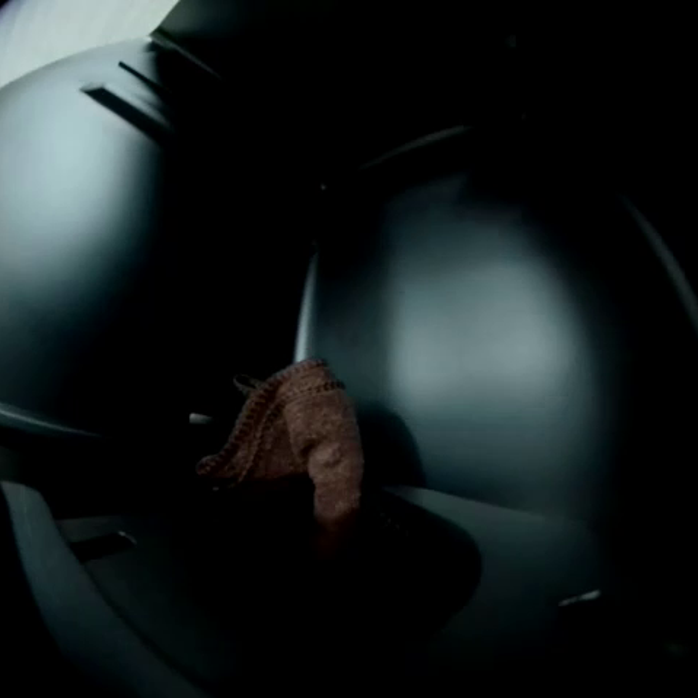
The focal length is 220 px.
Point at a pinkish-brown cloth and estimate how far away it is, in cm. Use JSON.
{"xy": [297, 426], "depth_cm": 9.9}
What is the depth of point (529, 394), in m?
0.094
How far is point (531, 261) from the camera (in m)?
0.108
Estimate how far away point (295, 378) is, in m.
0.103
